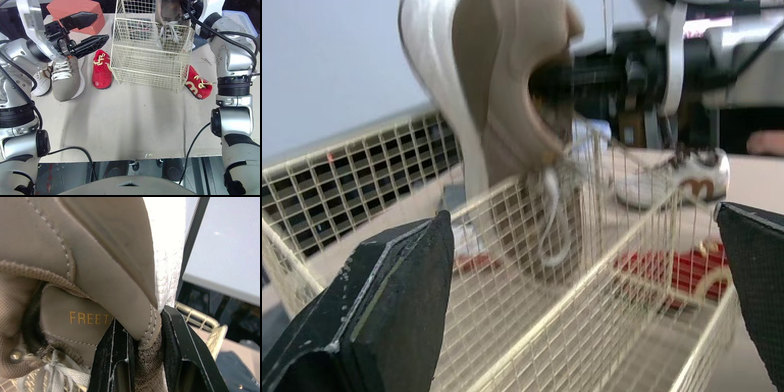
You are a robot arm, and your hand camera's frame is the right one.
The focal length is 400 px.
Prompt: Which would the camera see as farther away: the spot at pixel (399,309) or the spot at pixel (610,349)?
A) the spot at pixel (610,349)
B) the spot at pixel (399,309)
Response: A

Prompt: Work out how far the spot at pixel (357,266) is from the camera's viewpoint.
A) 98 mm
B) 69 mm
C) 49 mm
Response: B

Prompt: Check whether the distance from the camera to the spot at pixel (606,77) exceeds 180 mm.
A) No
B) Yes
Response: B

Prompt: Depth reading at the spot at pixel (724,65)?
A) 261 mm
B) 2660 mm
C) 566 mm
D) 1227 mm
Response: A

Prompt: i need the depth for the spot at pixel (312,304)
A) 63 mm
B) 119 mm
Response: A

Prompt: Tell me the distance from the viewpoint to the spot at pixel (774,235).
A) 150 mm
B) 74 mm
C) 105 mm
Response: B

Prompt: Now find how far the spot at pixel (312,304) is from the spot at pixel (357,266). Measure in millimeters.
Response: 9 mm

